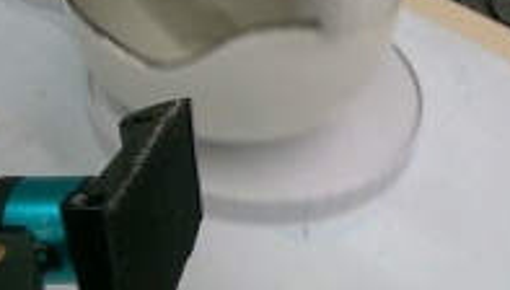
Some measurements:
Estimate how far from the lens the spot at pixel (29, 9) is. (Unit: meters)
I'd estimate 0.333 meters.
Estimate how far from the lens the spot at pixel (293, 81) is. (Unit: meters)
I'd estimate 0.197 meters.
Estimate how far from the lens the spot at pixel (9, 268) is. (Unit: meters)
I'd estimate 0.072 meters.
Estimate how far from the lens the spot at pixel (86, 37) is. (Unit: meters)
I'd estimate 0.211 meters.
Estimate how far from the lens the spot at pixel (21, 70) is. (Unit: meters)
I'd estimate 0.295 meters.
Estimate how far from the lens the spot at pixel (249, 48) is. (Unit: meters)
I'd estimate 0.182 meters.
